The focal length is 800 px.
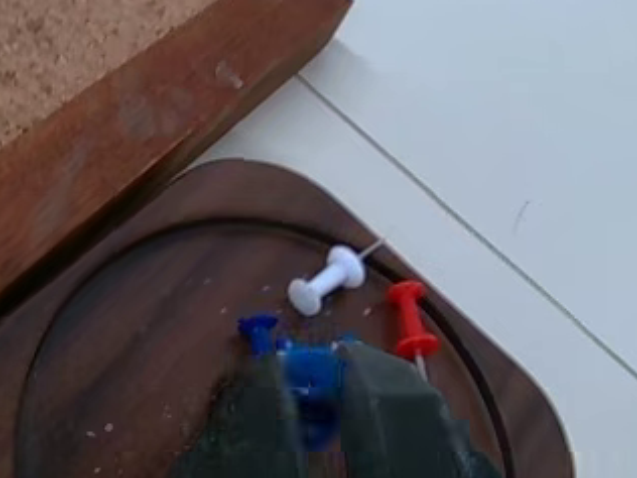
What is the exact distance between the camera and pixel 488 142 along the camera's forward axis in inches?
7.66

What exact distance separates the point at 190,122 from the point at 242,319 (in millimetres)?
37

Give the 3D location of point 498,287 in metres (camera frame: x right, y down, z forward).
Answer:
(0.038, 0.011, 0.174)

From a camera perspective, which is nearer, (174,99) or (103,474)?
(103,474)

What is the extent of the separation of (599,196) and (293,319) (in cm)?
10.0

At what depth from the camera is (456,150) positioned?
0.618ft

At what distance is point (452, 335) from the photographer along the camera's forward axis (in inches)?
5.85

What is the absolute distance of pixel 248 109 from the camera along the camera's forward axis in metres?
0.16

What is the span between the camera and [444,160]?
0.608 feet

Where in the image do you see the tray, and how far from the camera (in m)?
[65, 472], 0.107 m

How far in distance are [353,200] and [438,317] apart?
33 millimetres

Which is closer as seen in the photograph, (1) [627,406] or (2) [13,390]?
(2) [13,390]

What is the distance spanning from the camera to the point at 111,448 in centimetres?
11.2

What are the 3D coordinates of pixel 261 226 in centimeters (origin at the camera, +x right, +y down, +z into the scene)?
(-1.0, -0.2, 14.3)

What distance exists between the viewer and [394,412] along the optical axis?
0.257 ft

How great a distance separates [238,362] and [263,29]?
7.0cm

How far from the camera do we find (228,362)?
0.13 m

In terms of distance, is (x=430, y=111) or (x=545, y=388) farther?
(x=430, y=111)
